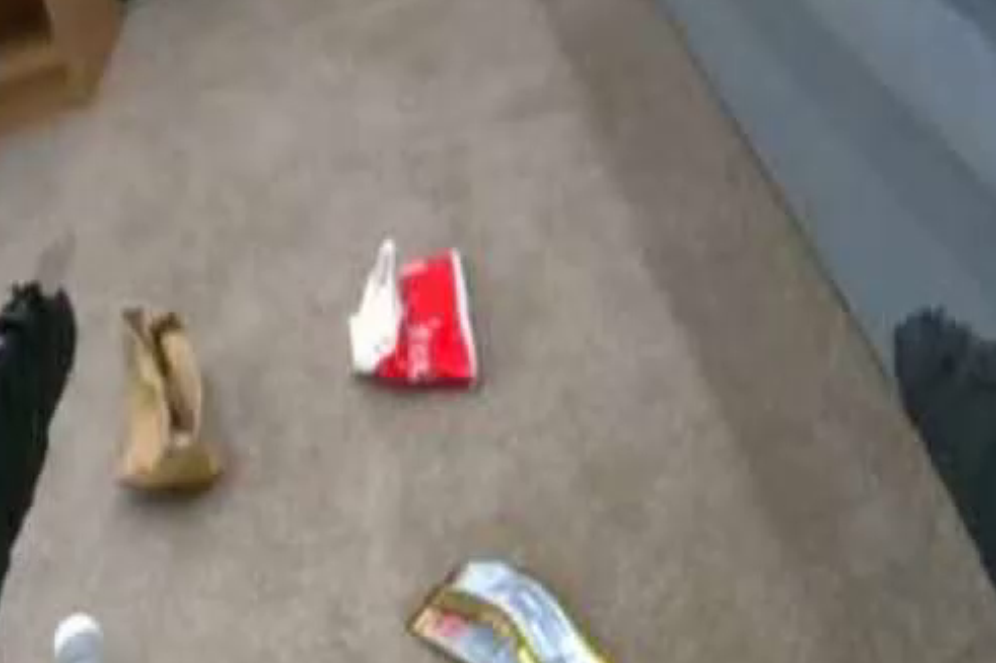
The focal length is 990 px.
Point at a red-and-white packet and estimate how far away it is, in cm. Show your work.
Location: (412, 335)
Endpoints: (356, 314), (469, 314)
Size in the image = 469 − 356 = 113 px
True size ≈ 10.3 cm
Depth = focal length × true size ÷ size in the image = 990 × 10.3 ÷ 113 = 90.2 cm
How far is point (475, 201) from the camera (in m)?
1.006
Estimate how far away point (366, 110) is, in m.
1.224
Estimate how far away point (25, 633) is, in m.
0.747
